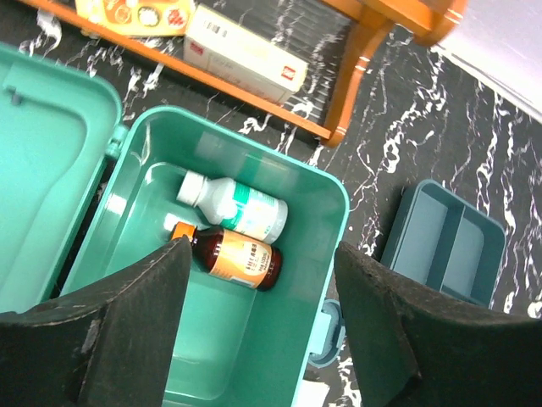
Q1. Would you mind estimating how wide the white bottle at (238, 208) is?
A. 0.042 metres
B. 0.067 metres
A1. A. 0.042 metres

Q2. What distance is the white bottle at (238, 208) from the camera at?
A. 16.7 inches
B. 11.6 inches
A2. B. 11.6 inches

